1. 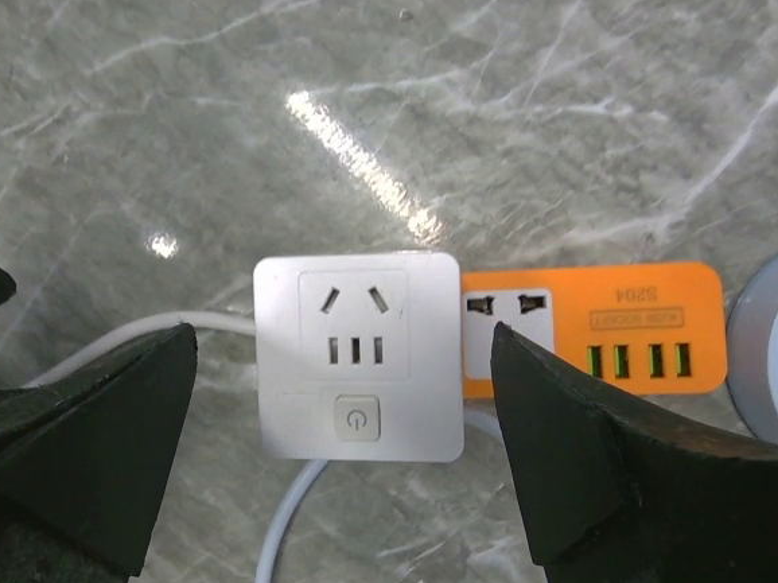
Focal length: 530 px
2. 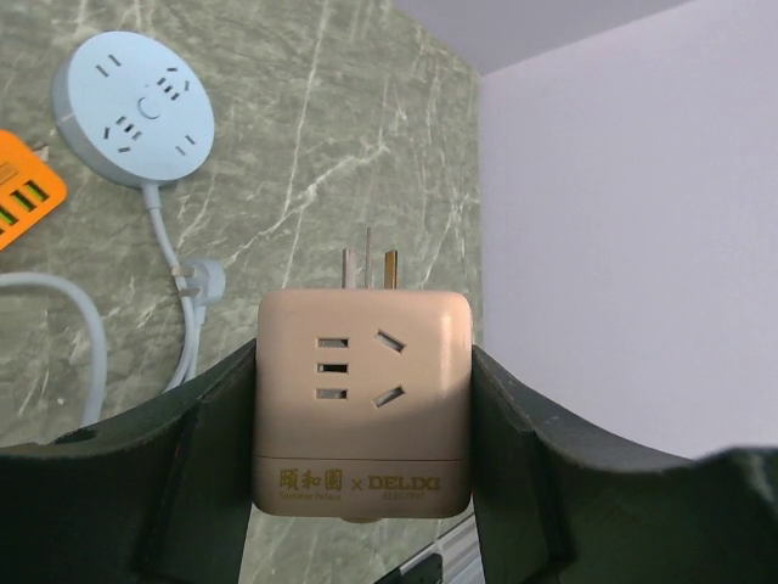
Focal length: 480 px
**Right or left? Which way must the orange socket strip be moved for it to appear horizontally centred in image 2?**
right

